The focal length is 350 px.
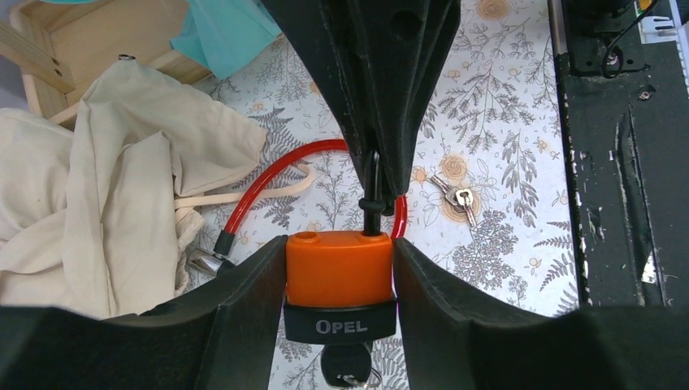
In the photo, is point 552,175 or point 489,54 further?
point 489,54

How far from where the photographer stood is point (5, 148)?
0.392 m

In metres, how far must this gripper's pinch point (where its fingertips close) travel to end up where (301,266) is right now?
0.021

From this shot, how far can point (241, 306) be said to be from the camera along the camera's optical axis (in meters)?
0.092

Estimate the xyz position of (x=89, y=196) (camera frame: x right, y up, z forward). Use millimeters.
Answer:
(-253, 2, 341)

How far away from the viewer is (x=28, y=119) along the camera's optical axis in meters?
0.409

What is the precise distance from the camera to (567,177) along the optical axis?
1.206ft

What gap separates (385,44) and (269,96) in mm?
381

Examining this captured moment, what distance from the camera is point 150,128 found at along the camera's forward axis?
0.415 metres

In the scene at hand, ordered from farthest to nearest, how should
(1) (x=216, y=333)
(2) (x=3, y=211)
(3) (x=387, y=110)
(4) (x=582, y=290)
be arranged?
1. (2) (x=3, y=211)
2. (4) (x=582, y=290)
3. (3) (x=387, y=110)
4. (1) (x=216, y=333)

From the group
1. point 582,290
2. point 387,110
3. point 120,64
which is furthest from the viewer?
point 120,64

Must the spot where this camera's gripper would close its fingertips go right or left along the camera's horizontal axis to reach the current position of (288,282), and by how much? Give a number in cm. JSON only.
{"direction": "left", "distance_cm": 2.1}

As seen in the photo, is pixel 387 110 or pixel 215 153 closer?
pixel 387 110

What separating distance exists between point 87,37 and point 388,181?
0.608 meters

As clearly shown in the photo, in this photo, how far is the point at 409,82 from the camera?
0.352ft

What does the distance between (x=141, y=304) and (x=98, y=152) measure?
0.548 ft

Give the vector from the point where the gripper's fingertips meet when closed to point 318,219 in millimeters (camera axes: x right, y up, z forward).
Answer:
(-30, -5, 245)

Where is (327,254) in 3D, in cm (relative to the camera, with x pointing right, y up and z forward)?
(-0.7, -2.1, 13.4)

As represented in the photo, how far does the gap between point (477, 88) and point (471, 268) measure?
0.686 feet

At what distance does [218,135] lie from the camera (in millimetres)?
434

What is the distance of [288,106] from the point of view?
44.2cm

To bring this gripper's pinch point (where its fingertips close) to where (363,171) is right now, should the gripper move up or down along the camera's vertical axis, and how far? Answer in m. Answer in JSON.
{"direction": "up", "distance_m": 0.030}

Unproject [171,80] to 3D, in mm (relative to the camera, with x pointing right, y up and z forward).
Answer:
(-215, 145, 428)

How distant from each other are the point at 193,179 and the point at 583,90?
44.4 cm

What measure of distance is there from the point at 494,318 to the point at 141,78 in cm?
47.5

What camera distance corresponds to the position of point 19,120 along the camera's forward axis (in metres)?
0.408

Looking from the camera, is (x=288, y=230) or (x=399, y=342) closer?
(x=399, y=342)
